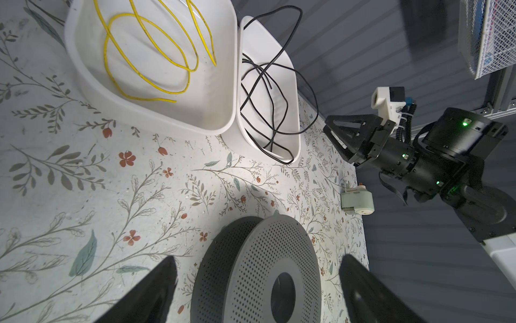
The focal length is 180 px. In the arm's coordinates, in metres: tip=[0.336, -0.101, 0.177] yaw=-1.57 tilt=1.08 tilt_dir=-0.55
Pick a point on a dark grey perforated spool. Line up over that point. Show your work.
Dark grey perforated spool: at (215, 266)
Going straight down, the gripper lands at: (153, 252)
Error right in the image ≈ 0.076 m
Error up in the image ≈ -0.018 m
Image right, in the arm's axes = (cos(yaw), sin(yaw)) = (cos(-1.57), sin(-1.57)) = (0.001, -1.000)
Image up, in the arm's axes = (-sin(yaw), cos(yaw)) = (1.000, 0.001)
Move = error right × image right + error up × image up = 0.076 × (0.001, -1.000) + (-0.018) × (1.000, 0.001) = (-0.018, -0.076) m
New position = tip + move = (0.336, -0.101) + (-0.018, -0.076) = (0.318, -0.177) m
Distance to move = √((-0.018)² + (-0.076)²) = 0.078 m
Lined up already (within 0.02 m)? 0.078 ≥ 0.02, so no
